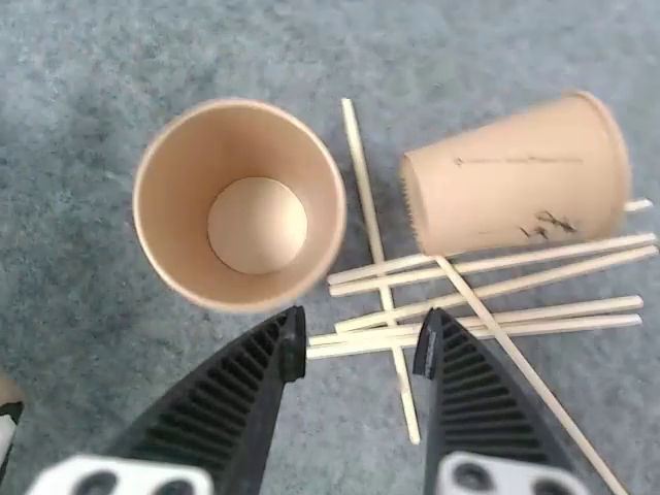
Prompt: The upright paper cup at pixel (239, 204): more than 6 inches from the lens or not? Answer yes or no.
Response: yes

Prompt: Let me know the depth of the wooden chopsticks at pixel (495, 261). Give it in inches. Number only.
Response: 10.3

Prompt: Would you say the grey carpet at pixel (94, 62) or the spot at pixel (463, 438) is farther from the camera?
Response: grey carpet at pixel (94, 62)

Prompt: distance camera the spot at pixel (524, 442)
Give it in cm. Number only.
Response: 8.7

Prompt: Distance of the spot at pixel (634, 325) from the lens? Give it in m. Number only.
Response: 0.273

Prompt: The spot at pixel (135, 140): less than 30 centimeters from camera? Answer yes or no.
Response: yes

